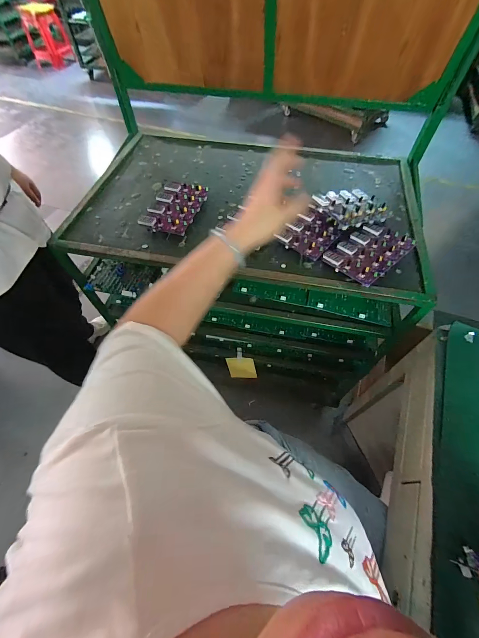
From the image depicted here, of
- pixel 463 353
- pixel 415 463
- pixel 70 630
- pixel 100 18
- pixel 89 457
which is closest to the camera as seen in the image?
pixel 70 630

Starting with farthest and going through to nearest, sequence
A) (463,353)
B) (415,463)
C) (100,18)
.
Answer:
(100,18) → (463,353) → (415,463)

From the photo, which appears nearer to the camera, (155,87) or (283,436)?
(283,436)

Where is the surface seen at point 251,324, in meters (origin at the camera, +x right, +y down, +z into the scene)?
(0.037, 0.017, 0.817)

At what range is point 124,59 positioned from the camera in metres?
0.737

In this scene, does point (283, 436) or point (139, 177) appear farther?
point (139, 177)

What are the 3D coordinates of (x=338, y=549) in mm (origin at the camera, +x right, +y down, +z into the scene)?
(84, 194, 232)

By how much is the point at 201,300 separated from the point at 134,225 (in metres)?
0.410

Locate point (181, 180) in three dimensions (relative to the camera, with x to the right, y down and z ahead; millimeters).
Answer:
(-161, -390, 790)

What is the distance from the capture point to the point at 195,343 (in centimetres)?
106.9

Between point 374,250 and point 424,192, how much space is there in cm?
216.7

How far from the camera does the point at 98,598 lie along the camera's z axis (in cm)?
12.3

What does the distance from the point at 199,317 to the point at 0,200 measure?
0.472 metres

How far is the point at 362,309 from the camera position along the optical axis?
672 millimetres

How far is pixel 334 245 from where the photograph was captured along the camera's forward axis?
0.622 metres

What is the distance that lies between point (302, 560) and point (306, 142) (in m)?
2.744

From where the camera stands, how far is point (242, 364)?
94.7 cm

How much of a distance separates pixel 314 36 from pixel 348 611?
89.9cm

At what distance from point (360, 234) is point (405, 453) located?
0.454 m

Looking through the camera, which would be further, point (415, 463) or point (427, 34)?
point (427, 34)

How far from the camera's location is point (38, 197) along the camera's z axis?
837 mm

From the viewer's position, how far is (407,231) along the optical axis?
64.6 centimetres

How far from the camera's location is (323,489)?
0.917ft
